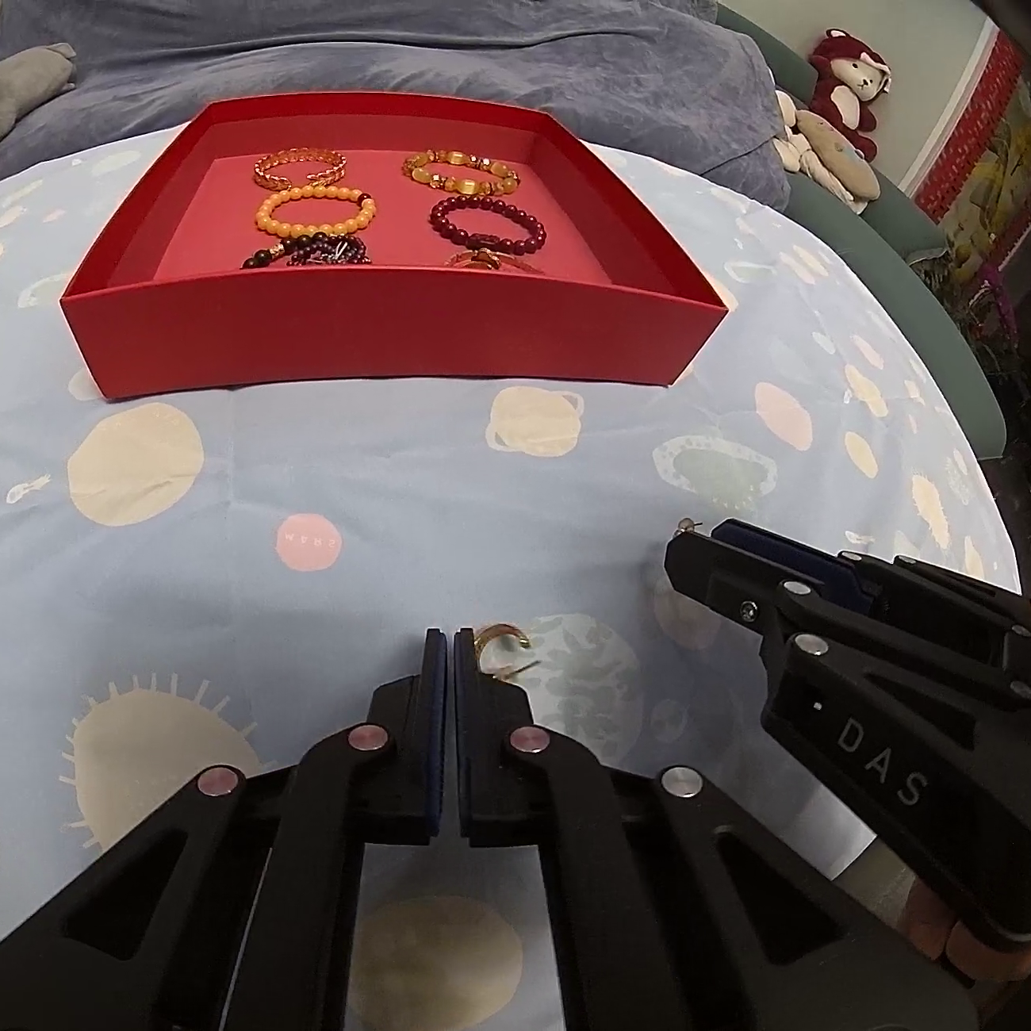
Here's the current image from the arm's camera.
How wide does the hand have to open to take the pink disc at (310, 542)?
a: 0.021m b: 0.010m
a
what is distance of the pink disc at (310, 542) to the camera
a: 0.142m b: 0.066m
a
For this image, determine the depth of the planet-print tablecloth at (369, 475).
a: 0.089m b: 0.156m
b
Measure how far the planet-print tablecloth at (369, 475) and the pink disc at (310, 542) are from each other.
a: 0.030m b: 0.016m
a
